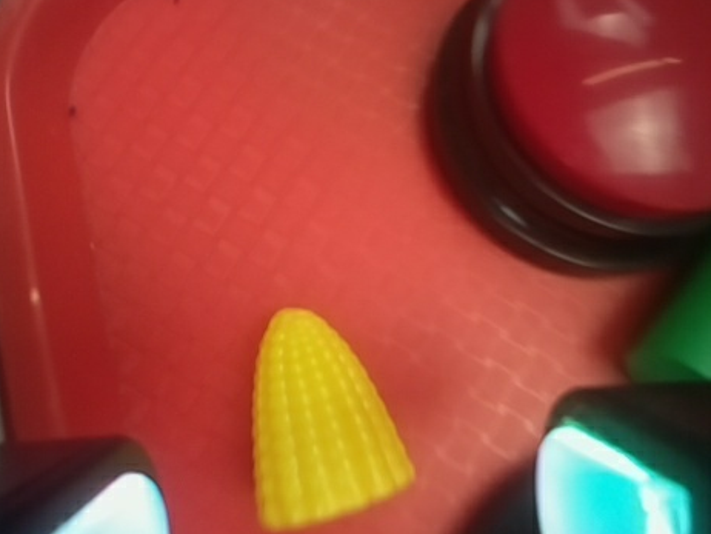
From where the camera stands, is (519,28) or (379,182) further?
(379,182)

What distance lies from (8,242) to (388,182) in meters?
0.090

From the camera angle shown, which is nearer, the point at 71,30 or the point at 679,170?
the point at 679,170

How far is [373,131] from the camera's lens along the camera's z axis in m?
0.136

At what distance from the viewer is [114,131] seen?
0.423 ft

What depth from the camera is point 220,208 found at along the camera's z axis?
0.419 feet

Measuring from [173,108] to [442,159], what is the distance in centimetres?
7.1

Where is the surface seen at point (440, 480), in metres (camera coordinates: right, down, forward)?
(0.021, 0.052, 0.120)

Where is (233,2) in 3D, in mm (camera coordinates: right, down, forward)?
(-34, -73, 139)

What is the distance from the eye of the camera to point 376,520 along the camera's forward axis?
117 millimetres

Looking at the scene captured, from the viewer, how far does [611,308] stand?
133 mm

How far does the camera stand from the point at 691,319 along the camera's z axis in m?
0.111

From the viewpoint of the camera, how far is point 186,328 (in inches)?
4.79

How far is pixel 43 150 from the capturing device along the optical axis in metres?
0.119

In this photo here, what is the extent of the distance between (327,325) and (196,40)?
0.277ft

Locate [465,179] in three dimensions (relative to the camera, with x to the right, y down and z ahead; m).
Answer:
(0.027, -0.022, 0.126)

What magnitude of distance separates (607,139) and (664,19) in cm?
3.1

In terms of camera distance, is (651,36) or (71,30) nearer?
(651,36)

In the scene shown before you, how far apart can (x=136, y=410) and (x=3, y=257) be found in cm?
4.5

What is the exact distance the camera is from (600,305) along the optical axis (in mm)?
133

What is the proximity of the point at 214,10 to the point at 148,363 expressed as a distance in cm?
9.5
